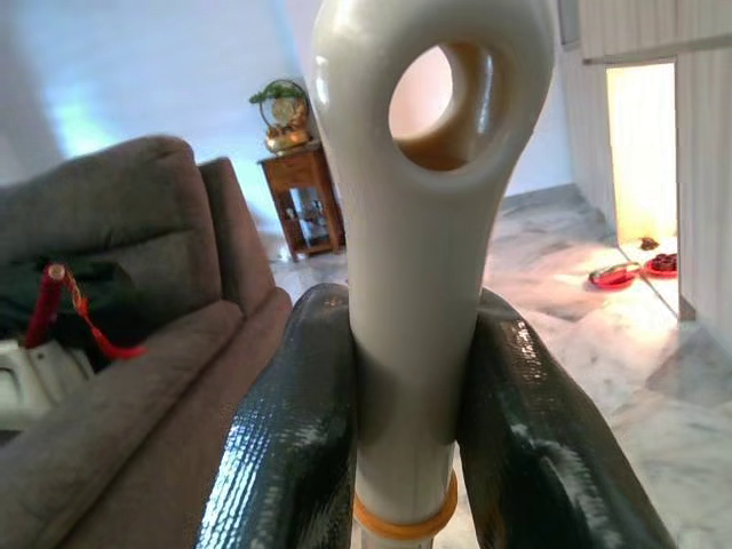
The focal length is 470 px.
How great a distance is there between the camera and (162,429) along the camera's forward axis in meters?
0.843

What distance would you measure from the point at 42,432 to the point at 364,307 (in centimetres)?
97.3

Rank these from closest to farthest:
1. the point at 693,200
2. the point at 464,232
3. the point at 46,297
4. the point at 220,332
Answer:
the point at 464,232 < the point at 46,297 < the point at 220,332 < the point at 693,200

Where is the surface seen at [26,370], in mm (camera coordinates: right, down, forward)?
(-654, 180, 876)

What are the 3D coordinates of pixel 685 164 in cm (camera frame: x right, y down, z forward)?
(82.1, -29.1, 120.5)

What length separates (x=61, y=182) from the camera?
3.210ft

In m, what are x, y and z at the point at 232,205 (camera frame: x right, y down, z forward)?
(-0.336, -0.170, 1.123)

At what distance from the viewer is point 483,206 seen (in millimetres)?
63

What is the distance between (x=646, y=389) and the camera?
3.907ft

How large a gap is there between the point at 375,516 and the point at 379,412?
1.13 inches

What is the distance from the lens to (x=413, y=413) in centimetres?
7.7

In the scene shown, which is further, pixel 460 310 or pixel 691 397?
pixel 691 397

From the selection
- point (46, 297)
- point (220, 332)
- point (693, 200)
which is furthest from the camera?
point (693, 200)

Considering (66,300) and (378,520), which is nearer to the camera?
(378,520)

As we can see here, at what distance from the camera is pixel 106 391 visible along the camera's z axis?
831mm

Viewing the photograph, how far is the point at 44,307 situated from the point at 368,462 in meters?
0.932

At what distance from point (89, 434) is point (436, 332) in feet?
3.057

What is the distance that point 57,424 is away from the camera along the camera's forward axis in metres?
0.810

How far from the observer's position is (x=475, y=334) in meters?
0.078

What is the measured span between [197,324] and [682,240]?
131.4cm

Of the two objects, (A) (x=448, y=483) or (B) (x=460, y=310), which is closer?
(B) (x=460, y=310)

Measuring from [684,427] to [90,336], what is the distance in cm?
129.0

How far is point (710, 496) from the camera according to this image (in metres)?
0.879
